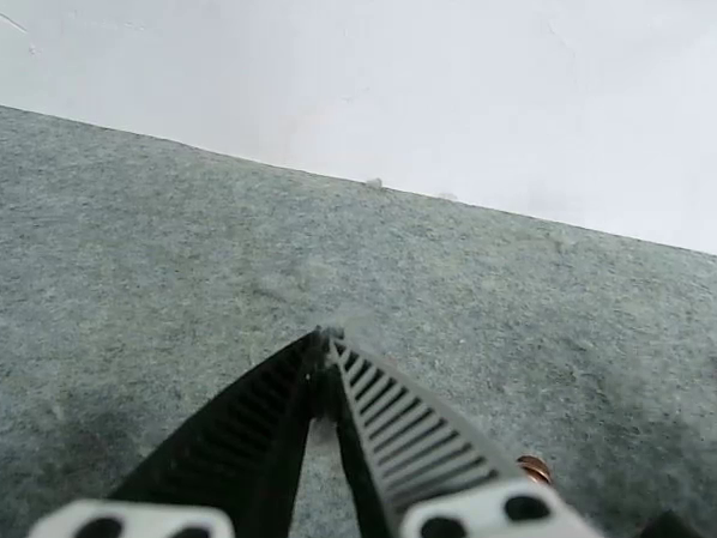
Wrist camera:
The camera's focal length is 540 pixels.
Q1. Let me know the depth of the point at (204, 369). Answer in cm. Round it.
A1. 27cm

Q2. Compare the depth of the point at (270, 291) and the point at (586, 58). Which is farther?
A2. the point at (586, 58)

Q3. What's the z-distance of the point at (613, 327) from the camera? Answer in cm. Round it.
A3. 36cm

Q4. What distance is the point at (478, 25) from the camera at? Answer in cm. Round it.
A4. 39cm

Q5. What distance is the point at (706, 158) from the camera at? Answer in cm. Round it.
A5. 43cm

